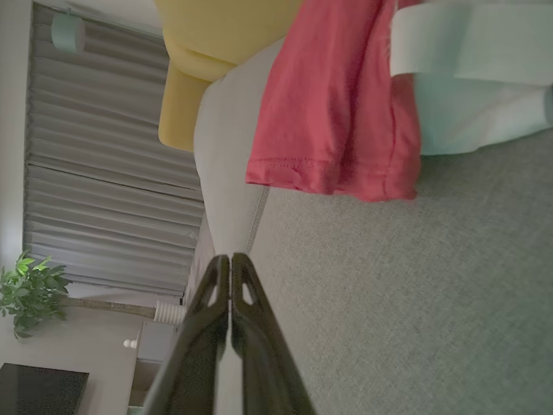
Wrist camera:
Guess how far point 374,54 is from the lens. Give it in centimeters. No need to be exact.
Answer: 16
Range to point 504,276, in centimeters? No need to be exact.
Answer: 13
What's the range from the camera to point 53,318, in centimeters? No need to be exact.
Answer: 301
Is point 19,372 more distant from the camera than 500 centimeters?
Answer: nope
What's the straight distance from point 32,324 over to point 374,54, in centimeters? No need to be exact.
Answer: 380
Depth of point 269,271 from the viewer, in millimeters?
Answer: 329
